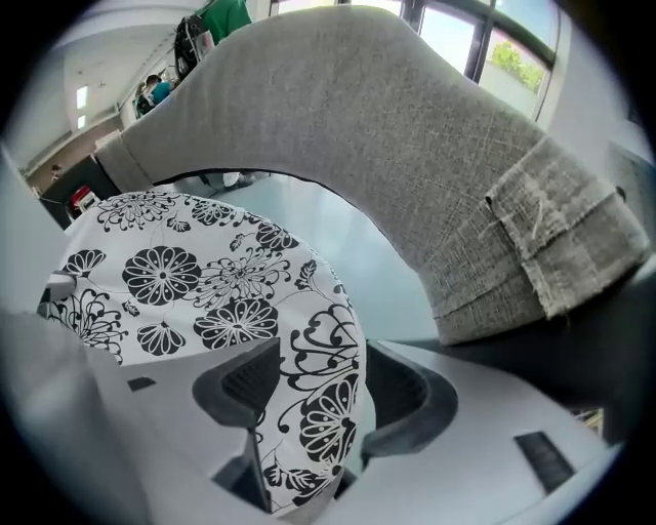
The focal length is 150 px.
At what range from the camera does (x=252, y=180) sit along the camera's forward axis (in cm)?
118.6

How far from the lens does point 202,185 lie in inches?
44.98

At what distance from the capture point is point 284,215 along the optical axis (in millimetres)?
936

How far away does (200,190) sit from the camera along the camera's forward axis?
3.557 feet

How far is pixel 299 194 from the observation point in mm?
1136

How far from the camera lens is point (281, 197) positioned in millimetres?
1089
